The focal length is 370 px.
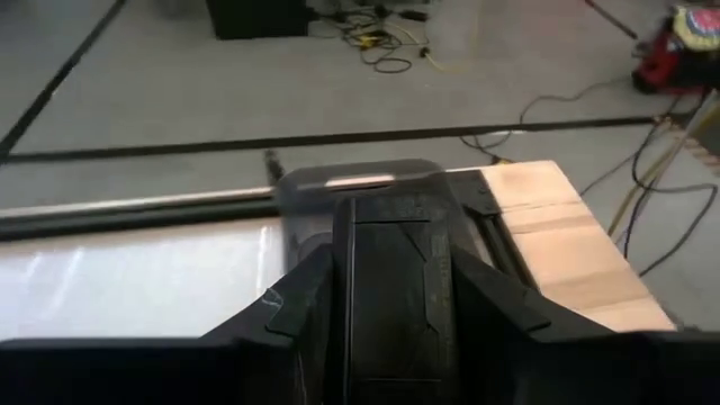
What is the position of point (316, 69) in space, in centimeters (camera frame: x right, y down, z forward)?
(-24.1, -79.2, 219.1)

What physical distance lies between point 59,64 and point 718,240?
341.4 cm

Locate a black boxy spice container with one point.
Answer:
[387,270]

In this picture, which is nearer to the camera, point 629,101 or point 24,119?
point 24,119

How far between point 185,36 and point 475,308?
9.398 ft

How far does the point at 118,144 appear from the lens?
1.72 metres

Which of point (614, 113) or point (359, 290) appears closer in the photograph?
point (359, 290)

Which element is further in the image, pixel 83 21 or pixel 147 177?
pixel 83 21

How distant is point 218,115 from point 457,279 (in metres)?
2.00

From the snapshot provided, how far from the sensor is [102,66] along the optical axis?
2166 mm

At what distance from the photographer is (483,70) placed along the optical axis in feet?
7.34

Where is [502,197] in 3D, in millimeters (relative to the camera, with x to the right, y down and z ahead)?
(162, -5, 407)

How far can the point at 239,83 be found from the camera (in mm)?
2075

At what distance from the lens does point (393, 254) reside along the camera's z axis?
0.308 ft

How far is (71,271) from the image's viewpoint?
0.33 meters

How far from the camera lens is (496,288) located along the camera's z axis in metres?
0.08

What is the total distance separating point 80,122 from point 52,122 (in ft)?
0.45

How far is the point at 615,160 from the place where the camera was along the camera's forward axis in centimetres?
172.8
